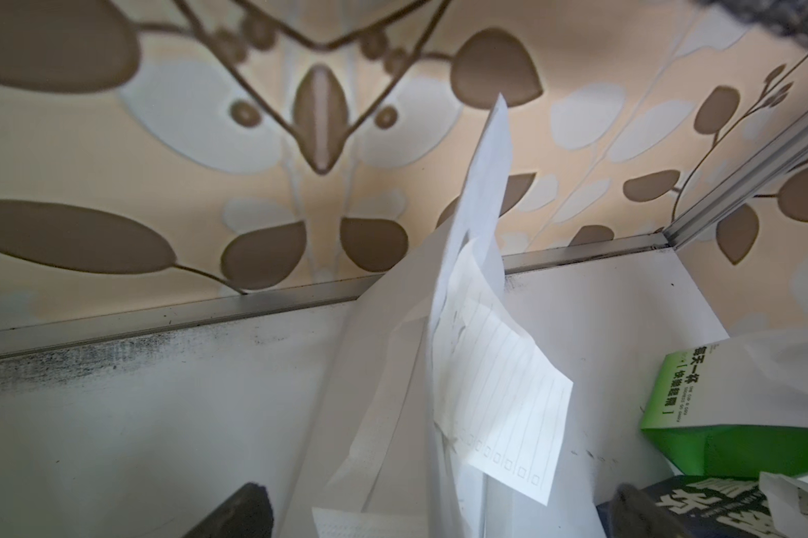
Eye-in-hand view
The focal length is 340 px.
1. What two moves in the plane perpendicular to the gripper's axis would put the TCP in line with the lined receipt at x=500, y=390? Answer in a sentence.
The in-plane displacement from the gripper axis to the lined receipt at x=500, y=390 amounts to 31 millimeters to the right and 26 millimeters down.
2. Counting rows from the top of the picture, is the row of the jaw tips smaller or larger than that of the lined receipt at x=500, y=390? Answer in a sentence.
The row number is larger for the jaw tips.
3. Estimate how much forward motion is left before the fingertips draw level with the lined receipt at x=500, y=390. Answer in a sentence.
In the gripper's forward direction, the gap from the tips to the lined receipt at x=500, y=390 measures 75 millimeters.
